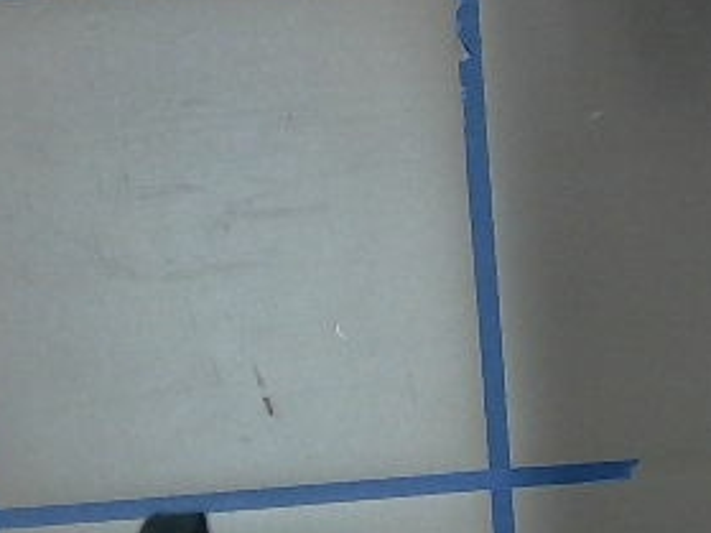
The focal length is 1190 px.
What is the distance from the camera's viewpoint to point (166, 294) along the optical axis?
0.535 metres

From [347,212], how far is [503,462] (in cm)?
13.5

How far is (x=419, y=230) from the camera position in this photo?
20.39 inches

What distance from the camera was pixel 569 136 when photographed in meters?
0.501

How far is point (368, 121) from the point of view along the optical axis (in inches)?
19.98

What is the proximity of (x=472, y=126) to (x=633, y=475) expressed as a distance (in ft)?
0.580

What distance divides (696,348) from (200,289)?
0.221 metres

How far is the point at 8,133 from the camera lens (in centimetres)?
52.1

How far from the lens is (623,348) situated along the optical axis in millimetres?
523

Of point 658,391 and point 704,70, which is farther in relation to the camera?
point 658,391

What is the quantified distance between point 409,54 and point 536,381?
0.509ft

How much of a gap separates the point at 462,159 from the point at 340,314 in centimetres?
8.8

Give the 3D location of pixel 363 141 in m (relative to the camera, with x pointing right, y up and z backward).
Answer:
(0.004, 0.053, -0.510)

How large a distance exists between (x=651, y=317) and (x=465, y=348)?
0.084 meters

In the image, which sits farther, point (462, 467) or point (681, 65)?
point (462, 467)

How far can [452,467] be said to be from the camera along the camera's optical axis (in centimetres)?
54.4

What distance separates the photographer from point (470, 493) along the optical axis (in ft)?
1.794

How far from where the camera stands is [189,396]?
0.546 m

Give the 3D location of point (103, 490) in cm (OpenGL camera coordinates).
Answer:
(-11.4, -10.2, -56.1)

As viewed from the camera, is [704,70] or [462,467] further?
[462,467]

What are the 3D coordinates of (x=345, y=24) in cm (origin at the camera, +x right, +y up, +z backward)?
(-0.4, 10.1, -49.8)
